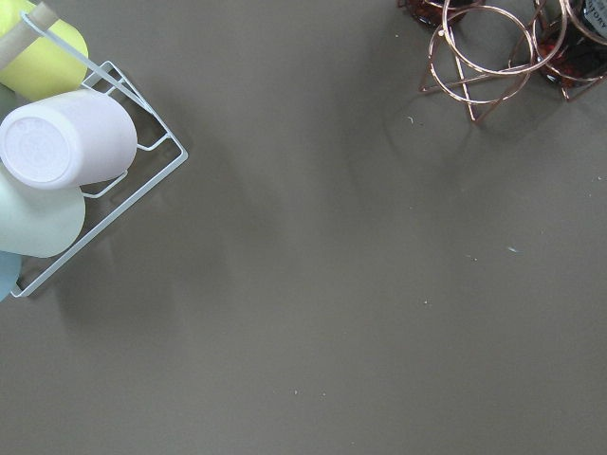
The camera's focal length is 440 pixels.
Which sits in front relative to the camera, point (570,60) or point (56,374)? Point (570,60)
Is point (400,42) nearer than 800mm to the camera or not? Answer yes or no. Yes
From the camera, how far is point (170,156)? Give it in mm. 452mm
Which object has the greater depth, point (12,119) or point (187,39)? Point (187,39)
Give me the depth of point (23,369). Give it in mm. 455mm
Let me check the distance from point (56,374) to point (23,369). Give it in mm. 38mm
